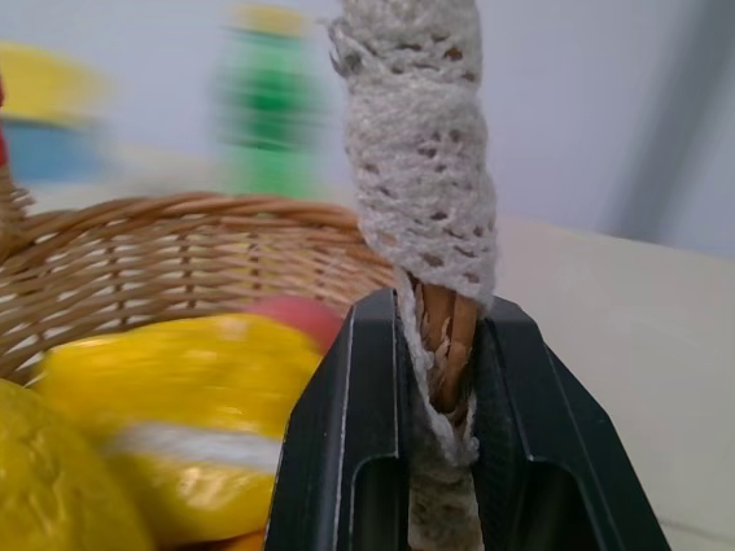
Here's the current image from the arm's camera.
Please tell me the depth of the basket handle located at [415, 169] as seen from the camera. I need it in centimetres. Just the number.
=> 6.7
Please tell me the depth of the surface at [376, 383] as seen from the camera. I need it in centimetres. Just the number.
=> 6.2
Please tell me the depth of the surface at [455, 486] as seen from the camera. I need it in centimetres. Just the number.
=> 7.5
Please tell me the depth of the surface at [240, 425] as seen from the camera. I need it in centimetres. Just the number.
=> 14.9
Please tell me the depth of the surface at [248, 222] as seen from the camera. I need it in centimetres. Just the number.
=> 24.2
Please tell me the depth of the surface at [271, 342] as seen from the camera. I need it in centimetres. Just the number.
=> 17.3
